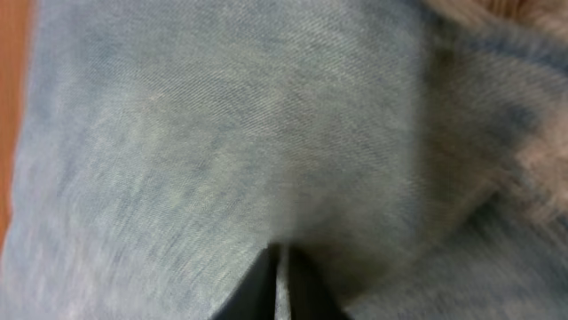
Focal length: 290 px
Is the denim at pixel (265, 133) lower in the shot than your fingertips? No
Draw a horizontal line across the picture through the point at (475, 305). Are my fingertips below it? No
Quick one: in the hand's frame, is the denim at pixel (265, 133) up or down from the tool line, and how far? 4.3 centimeters up
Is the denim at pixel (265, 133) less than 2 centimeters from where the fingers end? No
